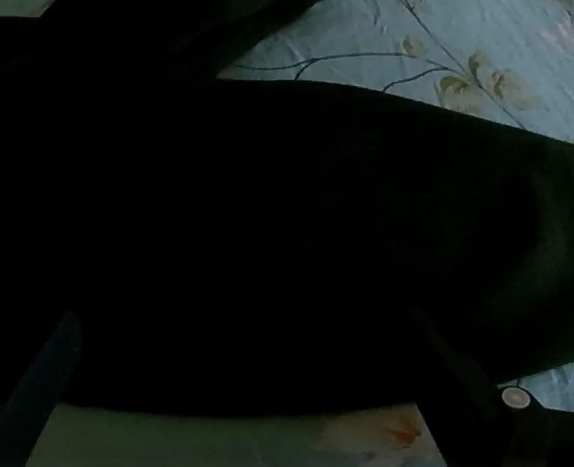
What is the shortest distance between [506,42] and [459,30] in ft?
0.135

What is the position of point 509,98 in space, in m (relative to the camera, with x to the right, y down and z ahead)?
(0.151, -0.085, 0.243)

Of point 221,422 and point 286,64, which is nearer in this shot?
point 221,422

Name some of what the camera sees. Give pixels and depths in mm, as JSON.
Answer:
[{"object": "light blue floral bedsheet", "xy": [548, 24], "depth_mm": 285}]

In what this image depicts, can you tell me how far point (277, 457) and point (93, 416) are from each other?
2.98 inches

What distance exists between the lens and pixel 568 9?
0.301 metres

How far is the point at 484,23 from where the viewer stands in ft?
0.898

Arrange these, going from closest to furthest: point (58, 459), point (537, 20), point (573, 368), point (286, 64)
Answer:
point (58, 459) < point (573, 368) < point (286, 64) < point (537, 20)

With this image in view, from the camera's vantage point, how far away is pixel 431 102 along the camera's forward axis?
0.775 feet

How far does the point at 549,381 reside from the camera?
164mm

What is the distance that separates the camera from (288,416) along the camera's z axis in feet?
0.508

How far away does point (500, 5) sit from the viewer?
28.8 cm

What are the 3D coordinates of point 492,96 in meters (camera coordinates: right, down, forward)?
(0.138, -0.085, 0.242)

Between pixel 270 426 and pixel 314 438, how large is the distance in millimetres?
18

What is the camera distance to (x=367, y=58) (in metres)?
0.247

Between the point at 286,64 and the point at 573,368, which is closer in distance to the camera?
the point at 573,368

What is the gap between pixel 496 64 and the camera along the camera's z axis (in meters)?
0.254

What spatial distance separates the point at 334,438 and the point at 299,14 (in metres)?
0.249
